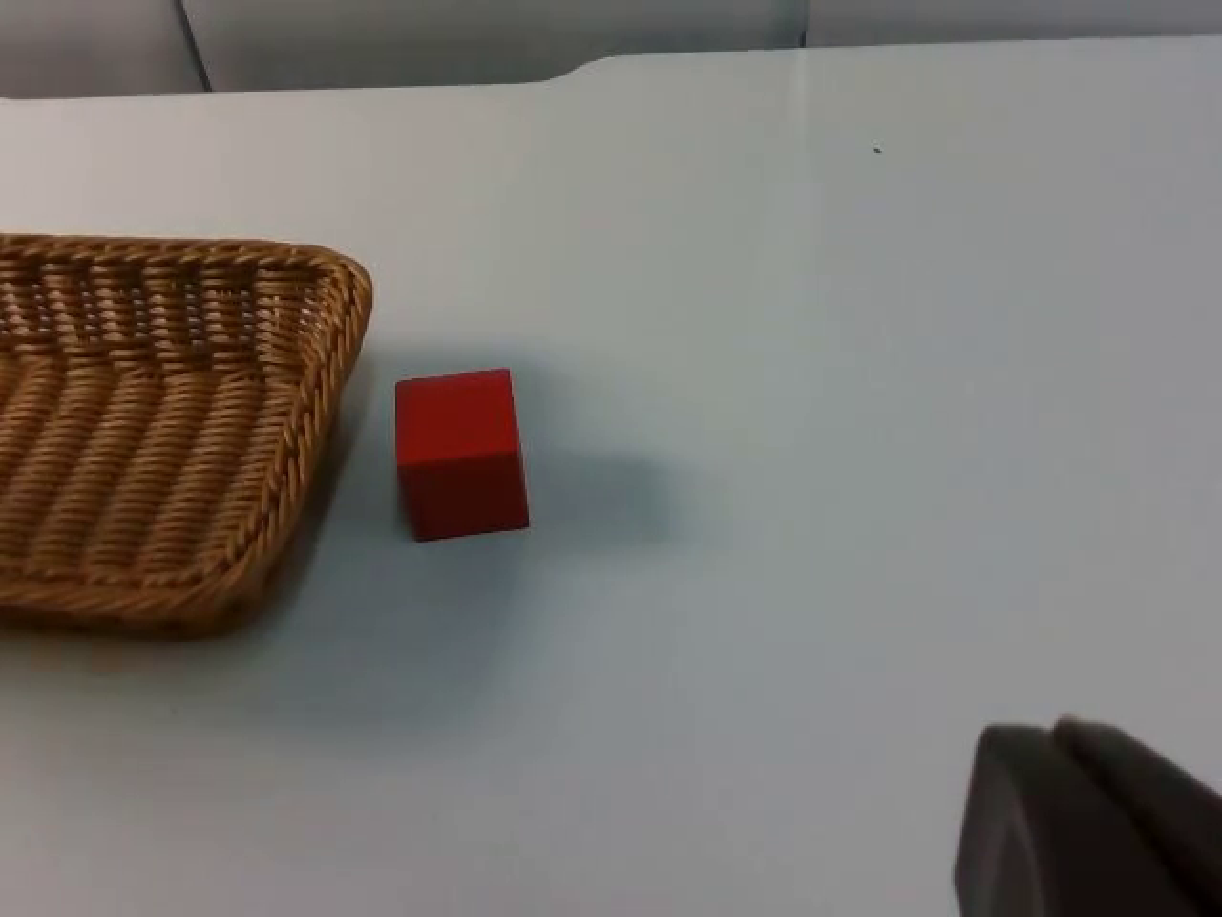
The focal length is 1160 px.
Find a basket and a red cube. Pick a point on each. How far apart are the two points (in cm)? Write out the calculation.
Basket: pixel (176, 371), depth ≈ 55.4 cm
Red cube: pixel (455, 421), depth ≈ 47.1 cm
Difference in the image plane ≈ 14.5 cm
Depth difference = 55.4 - 47.1 = 8.3 cm
Distance = √(difference in the image plane² + depth difference²) = √(14.5² + 8.3²) = 16.7 cm
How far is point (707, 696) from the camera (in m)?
0.440
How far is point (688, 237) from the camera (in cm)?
63.1
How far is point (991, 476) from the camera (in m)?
0.506
